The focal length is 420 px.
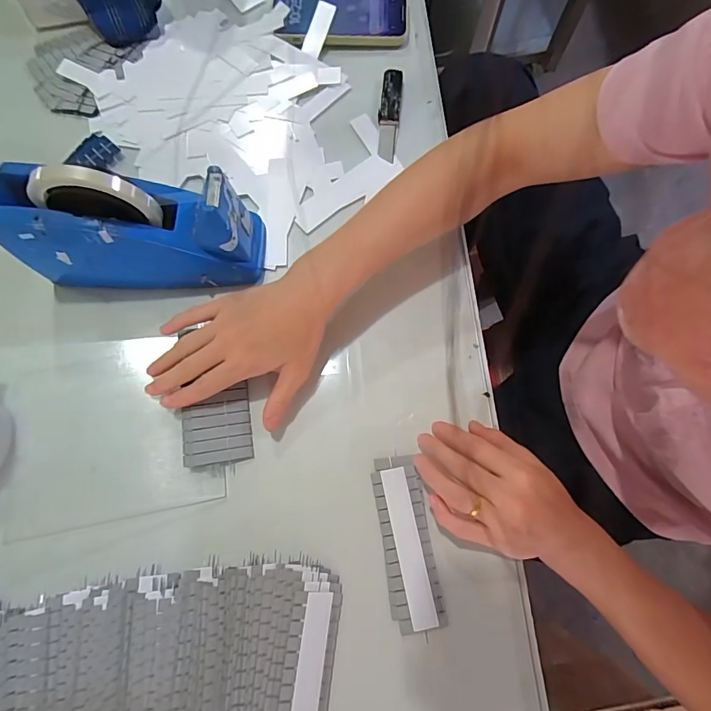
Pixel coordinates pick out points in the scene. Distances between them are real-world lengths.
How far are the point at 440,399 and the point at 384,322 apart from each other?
93mm

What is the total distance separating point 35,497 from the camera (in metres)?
0.375

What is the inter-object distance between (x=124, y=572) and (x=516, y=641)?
0.324 m

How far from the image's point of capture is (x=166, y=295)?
0.422 meters

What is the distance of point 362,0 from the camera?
50.9cm

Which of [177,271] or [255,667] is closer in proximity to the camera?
[255,667]

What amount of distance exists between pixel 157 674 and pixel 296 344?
27.5 cm

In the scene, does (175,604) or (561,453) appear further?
(561,453)

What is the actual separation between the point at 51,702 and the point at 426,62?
28.11 inches

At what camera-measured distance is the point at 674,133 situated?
0.257 meters

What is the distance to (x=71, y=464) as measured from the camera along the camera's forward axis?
15.00 inches

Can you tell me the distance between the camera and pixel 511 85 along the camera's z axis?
1.623 feet

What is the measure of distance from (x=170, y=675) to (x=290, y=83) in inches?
23.10

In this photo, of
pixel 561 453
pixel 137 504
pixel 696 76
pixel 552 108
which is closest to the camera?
pixel 696 76

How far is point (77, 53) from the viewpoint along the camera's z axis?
501 mm

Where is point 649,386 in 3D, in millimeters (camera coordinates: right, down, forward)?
(234, 25, 334)

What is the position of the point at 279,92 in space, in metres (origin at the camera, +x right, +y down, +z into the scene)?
(-0.088, -0.303, 0.484)

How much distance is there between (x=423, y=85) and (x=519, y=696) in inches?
23.56

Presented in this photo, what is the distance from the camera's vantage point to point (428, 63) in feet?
1.650

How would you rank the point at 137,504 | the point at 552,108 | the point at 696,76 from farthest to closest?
1. the point at 137,504
2. the point at 552,108
3. the point at 696,76

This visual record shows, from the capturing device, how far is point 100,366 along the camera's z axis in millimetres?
395

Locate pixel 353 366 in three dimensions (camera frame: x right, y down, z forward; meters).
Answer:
(-0.002, 0.010, 0.403)

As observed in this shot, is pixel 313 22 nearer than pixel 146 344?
No
